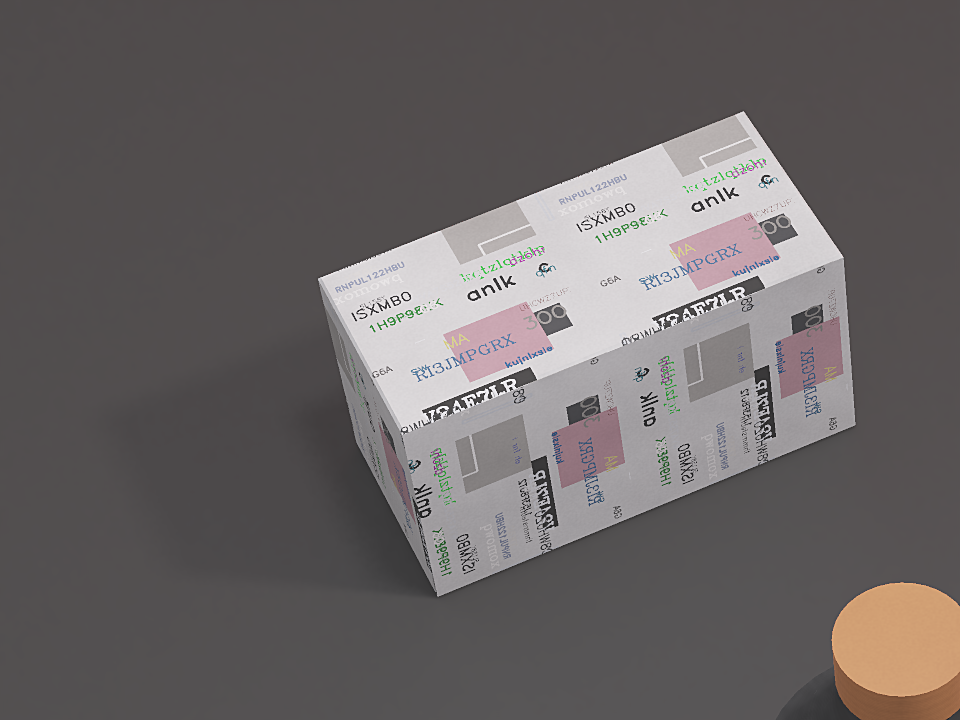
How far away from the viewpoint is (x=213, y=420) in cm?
106.0

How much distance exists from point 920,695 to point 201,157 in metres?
0.42

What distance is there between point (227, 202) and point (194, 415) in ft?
0.28

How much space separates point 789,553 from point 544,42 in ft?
0.72

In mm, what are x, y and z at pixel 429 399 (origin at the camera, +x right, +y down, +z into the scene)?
(-13, 10, 959)

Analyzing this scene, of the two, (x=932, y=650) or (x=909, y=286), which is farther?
(x=909, y=286)

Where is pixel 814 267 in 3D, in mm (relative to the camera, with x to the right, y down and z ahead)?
(89, -25, 973)

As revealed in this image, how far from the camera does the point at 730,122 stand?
1.01m

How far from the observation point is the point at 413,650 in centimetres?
99.7

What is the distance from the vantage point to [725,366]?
3.237 feet

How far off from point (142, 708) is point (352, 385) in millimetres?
106

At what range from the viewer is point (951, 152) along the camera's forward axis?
109.2 cm

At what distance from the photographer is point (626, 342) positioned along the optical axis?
964 mm

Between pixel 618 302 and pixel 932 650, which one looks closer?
pixel 932 650

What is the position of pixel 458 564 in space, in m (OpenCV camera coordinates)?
(-0.006, 0.056, 1.000)

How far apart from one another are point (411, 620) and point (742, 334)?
0.12 m

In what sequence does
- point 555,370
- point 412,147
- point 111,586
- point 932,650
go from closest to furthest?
1. point 932,650
2. point 555,370
3. point 111,586
4. point 412,147

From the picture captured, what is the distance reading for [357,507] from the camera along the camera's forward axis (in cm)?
103.2

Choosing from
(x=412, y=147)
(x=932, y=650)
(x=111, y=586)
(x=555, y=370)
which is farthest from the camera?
(x=412, y=147)

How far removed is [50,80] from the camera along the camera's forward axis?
116.1cm

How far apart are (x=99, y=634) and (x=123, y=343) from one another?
10.7cm

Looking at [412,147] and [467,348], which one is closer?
[467,348]

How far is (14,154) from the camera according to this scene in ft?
3.74
